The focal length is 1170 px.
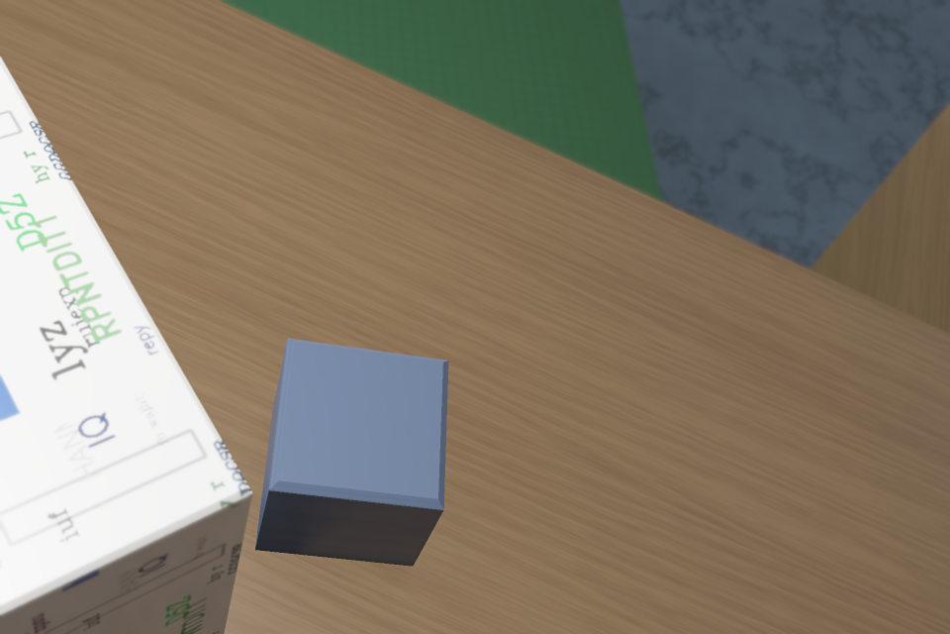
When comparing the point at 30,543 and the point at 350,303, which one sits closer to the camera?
the point at 30,543

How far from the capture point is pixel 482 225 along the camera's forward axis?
275 mm

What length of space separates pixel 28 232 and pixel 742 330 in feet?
0.569

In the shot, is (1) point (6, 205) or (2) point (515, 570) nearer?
(1) point (6, 205)

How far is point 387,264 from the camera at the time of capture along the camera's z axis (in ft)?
0.861

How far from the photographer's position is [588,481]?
0.245 m

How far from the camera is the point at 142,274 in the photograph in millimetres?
246

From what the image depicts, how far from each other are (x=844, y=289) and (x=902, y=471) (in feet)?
0.162

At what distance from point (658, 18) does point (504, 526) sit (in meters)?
2.166

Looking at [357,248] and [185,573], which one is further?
[357,248]

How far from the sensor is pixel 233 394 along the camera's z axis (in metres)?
0.236

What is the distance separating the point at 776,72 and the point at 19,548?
7.522 ft

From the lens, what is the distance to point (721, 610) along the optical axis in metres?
0.237

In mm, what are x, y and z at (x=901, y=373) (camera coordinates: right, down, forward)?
(103, 14, 282)

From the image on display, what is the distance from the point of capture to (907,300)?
0.443 m

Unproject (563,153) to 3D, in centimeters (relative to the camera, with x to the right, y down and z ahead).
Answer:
(8.8, -16.2, 115.2)

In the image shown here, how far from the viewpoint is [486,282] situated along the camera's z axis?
26.6 centimetres
